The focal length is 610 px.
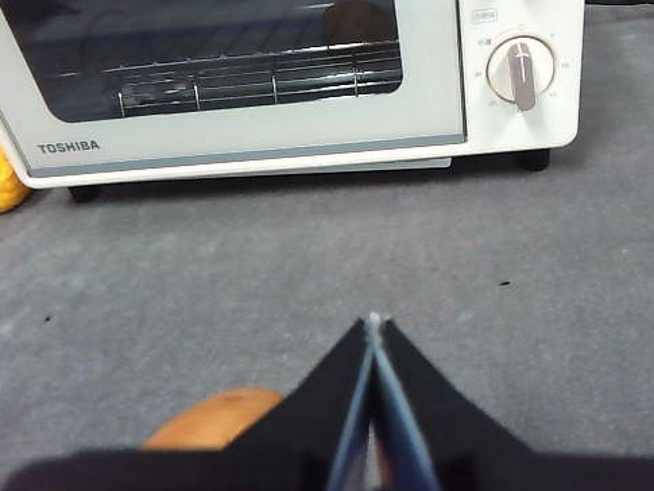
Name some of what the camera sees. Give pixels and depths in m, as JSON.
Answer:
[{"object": "potato", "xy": [213, 421], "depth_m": 0.160}]

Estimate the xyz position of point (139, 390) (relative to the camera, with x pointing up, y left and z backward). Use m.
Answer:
(-0.066, 0.085, -0.292)

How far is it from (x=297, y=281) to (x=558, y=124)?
0.573 feet

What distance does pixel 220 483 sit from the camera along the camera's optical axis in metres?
0.056

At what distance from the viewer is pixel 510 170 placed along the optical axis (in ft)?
1.270

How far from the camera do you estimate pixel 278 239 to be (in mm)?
369

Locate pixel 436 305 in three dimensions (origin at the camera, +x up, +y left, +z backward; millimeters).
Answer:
(-30, -55, -302)

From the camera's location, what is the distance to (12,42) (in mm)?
361

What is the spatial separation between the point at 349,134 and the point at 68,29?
0.168 meters

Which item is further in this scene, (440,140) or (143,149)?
(143,149)

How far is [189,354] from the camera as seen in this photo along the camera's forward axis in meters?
0.305

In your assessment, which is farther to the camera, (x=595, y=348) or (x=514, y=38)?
(x=514, y=38)

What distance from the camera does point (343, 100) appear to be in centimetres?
35.3

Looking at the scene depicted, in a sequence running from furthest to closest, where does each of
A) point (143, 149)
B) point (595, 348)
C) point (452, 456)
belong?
point (143, 149) > point (595, 348) > point (452, 456)

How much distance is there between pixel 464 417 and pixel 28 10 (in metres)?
0.353

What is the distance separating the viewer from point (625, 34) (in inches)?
21.11

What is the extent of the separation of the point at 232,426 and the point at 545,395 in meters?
0.148

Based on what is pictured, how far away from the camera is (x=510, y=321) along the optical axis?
0.934ft
